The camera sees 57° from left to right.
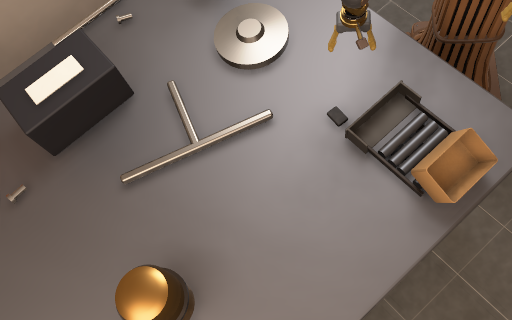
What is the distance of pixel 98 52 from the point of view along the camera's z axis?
1.499m

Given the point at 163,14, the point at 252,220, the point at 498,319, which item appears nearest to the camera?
the point at 252,220

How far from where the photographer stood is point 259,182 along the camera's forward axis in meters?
1.426

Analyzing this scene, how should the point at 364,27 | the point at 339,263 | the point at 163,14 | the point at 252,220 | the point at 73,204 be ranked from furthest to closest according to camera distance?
1. the point at 163,14
2. the point at 73,204
3. the point at 252,220
4. the point at 339,263
5. the point at 364,27

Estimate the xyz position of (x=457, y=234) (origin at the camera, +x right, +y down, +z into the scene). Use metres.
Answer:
(0.879, 0.325, 2.059)

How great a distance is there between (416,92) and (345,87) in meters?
0.219

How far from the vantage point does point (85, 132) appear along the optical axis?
1.589 metres

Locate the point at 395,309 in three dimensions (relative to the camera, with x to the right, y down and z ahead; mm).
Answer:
(583, 625, 1973)

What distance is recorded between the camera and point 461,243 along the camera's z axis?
6.697 feet

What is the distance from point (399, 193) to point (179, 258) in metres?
0.660

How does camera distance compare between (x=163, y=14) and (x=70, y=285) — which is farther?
(x=163, y=14)

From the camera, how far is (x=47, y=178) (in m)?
1.538

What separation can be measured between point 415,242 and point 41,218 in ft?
3.698

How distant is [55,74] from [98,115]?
183 millimetres

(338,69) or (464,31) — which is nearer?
(338,69)

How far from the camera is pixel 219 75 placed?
1604mm

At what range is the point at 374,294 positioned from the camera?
1251 mm

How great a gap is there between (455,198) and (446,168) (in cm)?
11.3

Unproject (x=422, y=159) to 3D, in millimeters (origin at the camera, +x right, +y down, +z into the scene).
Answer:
(481, -1, 1365)

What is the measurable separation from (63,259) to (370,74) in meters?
1.112

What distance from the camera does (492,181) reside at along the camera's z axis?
1326mm

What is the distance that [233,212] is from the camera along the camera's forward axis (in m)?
1.399

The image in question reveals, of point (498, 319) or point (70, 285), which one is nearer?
point (70, 285)
